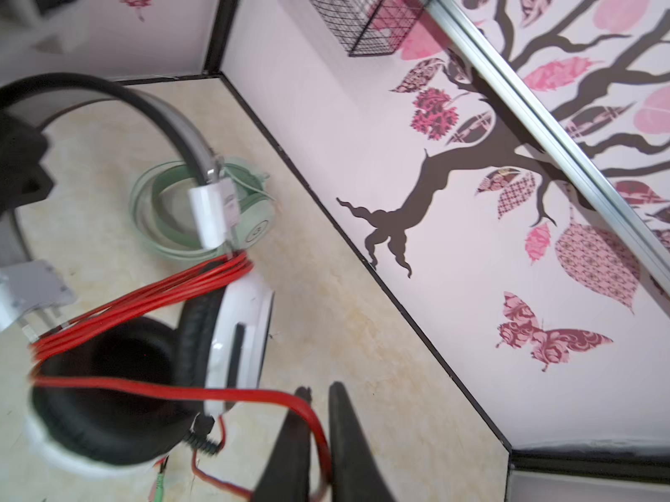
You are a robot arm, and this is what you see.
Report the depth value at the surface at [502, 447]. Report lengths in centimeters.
69.7 centimeters
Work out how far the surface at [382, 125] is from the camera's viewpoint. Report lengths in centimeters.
57.2 centimeters
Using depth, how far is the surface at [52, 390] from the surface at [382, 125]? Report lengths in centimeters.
58.3 centimeters
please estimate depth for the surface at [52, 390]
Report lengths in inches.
5.6 inches
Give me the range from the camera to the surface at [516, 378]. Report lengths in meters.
0.676 meters
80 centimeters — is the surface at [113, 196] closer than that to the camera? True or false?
True
